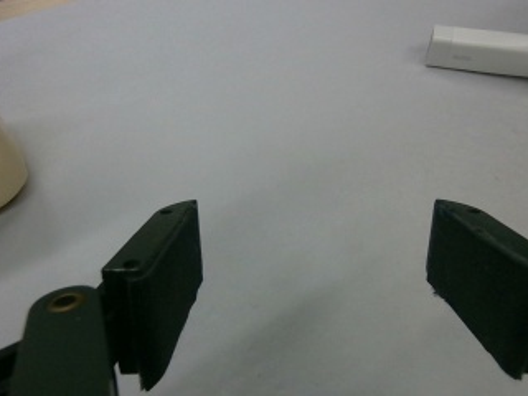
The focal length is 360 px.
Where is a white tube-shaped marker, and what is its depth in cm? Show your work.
Position in the image: (485, 51)
Edges: (509, 75), (512, 34)
Span in pixels = sqrt((512 - 509)^2 + (75 - 34)^2) = 41 px
Actual span: about 2.5 cm
Distance = focal length * actual span / span in pixels = 360 * 2.5 / 41 = 22.0 cm
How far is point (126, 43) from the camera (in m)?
0.265
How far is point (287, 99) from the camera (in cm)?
22.3
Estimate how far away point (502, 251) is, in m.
0.072
